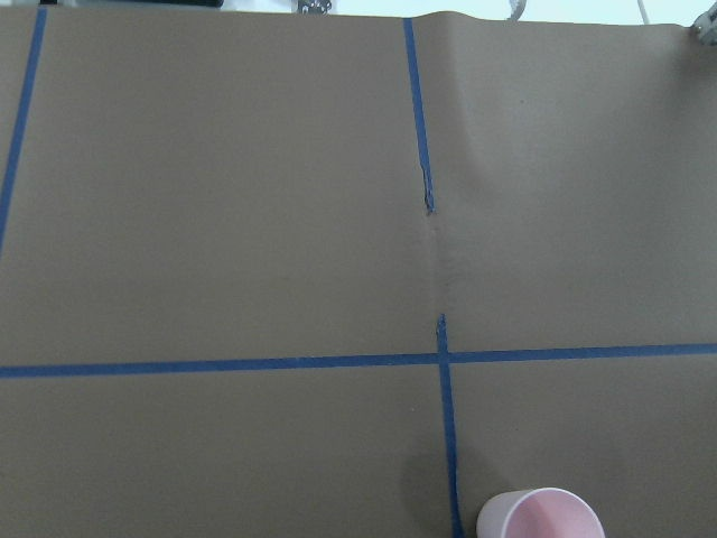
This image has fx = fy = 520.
Query: I wonder if point x=252, y=330 is further away from the camera than point x=605, y=229. (yes/no)
Result: no
Query: Hey, which is nearer the camera, point x=223, y=481 or point x=610, y=164?
Result: point x=223, y=481
Query: How far is point x=690, y=488 from me, looking through this camera in inches? No need to be exact.
Result: 18
Query: what depth is point x=277, y=377 at
Use inches. No need to be exact.
Result: 18
